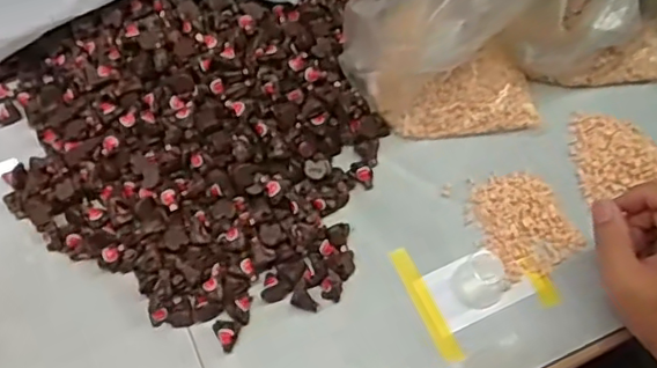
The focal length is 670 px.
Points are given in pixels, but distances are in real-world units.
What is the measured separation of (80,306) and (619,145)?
457 millimetres

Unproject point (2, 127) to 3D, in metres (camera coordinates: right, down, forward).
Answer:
(-0.290, -0.050, 0.601)

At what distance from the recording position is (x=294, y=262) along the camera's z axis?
1.735 feet

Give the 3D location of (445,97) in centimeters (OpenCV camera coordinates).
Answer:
(10.1, -7.4, 58.2)

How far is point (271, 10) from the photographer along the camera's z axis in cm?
62.2

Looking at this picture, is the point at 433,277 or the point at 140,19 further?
the point at 140,19

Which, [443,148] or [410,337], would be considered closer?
[410,337]

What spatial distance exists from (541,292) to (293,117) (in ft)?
0.804

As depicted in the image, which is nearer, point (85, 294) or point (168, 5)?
point (85, 294)

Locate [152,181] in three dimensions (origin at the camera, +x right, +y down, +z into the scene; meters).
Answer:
(-0.145, -0.002, 0.553)

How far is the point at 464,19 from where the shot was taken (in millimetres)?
510

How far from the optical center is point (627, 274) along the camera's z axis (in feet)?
1.493

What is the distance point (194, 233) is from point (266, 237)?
57 mm

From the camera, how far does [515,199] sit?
54.7 centimetres

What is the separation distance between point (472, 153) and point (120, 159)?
11.69 inches

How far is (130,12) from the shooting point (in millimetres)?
595

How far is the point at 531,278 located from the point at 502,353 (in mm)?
63

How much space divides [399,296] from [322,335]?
0.067 meters

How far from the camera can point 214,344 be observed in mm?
512

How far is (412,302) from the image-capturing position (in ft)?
1.714

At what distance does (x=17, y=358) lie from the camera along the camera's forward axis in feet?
1.693
